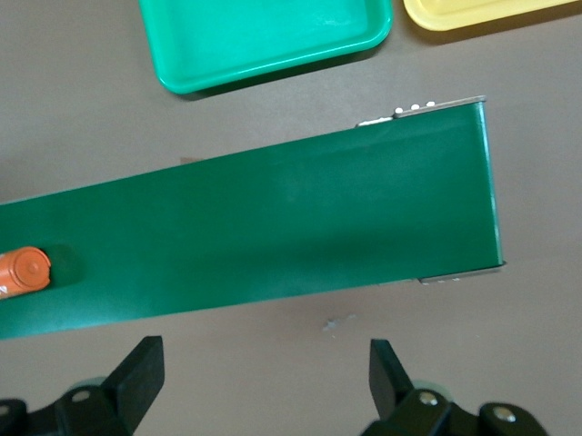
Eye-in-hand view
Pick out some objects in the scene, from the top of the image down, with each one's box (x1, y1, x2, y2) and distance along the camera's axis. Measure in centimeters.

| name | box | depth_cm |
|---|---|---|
| green plastic tray | [139, 0, 392, 94] | 39.2 |
| green plastic tray | [0, 101, 503, 338] | 32.3 |
| orange bottle | [0, 247, 51, 299] | 35.5 |

